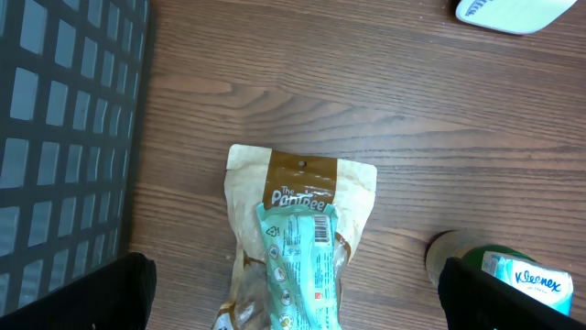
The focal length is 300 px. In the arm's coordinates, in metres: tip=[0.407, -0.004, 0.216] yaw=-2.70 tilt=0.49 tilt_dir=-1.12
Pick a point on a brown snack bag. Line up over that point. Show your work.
Brown snack bag: at (276, 178)
Spot straight below the gripper: (293, 209)
Offset right in the picture ~ -0.018 m
Offset up in the picture ~ 0.028 m
Picture right, in the arm's axes = (cos(yaw), sin(yaw)) = (cos(-2.70), sin(-2.70)) = (-0.904, -0.427)
Picture up, in the arm's axes = (-sin(yaw), cos(yaw)) = (0.427, -0.904)
Move = offset right * picture right + offset up * picture up = -0.018 * (-0.904, -0.427) + 0.028 * (0.427, -0.904) = (0.028, -0.018) m
New position = tip + move = (0.407, -0.004) + (0.028, -0.018) = (0.435, -0.022) m
Length of the move = sqrt(0.028**2 + (-0.018)**2) = 0.033 m
Already lined up (within 0.02 m)? 0.033 >= 0.02, so no
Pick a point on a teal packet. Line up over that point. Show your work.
Teal packet: at (298, 228)
Spot straight below the gripper: (293, 209)
Offset right in the picture ~ 0.004 m
Offset up in the picture ~ -0.016 m
Picture right, in the arm's axes = (cos(yaw), sin(yaw)) = (cos(-2.70), sin(-2.70)) = (-0.904, -0.427)
Picture up, in the arm's axes = (-sin(yaw), cos(yaw)) = (0.427, -0.904)
Move = offset right * picture right + offset up * picture up = 0.004 * (-0.904, -0.427) + (-0.016) * (0.427, -0.904) = (-0.010, 0.013) m
New position = tip + move = (0.407, -0.004) + (-0.010, 0.013) = (0.397, 0.009) m
Length of the move = sqrt((-0.010)**2 + 0.013**2) = 0.016 m
Already lined up (within 0.02 m)? 0.016 < 0.02, so yes
